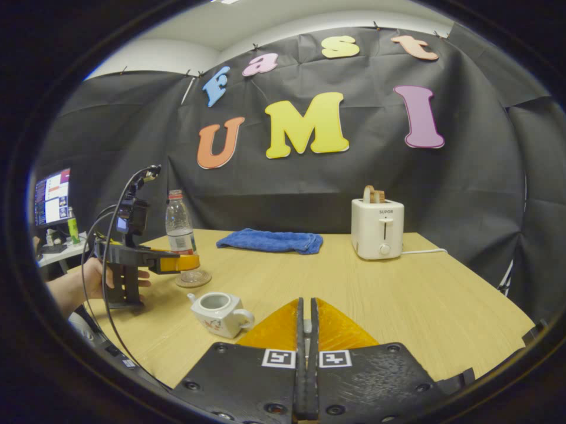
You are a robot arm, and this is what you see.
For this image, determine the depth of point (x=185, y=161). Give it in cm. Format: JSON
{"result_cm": 102.0}
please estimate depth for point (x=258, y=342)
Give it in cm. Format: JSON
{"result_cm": 7.8}
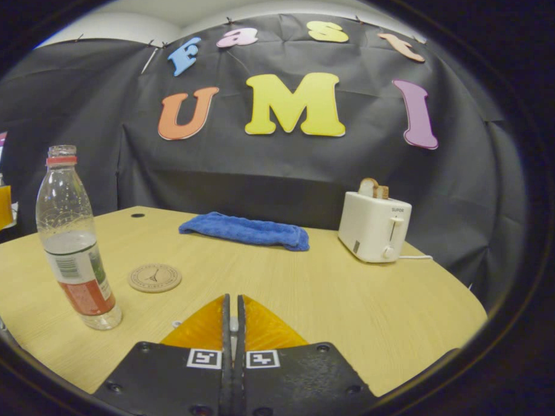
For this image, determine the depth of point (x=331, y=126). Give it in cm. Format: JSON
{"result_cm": 58.8}
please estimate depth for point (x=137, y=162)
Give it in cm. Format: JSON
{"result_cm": 78.1}
